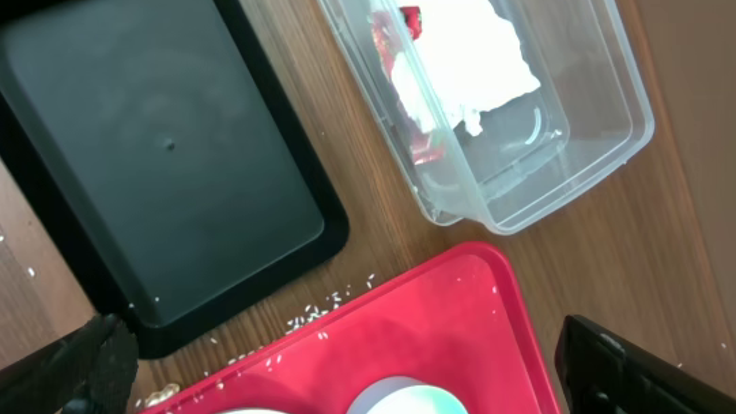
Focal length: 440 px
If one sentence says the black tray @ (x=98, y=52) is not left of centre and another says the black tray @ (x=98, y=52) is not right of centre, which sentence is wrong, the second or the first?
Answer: The first.
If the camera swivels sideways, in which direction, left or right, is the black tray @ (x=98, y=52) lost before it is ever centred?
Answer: Right.
